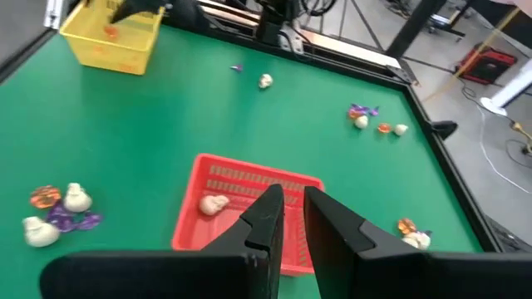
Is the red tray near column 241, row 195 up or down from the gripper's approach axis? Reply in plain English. In the gripper's own frame, the vertical direction toward the red tray near column 241, row 195 is down.
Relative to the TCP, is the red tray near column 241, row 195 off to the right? no
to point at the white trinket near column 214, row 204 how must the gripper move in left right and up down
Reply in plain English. You'd go 7.3 cm to the left and 11.1 cm down.
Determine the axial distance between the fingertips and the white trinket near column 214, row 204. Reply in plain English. Approx. 17.2 cm.
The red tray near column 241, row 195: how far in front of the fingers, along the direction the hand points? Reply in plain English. Something like 20.2 cm.
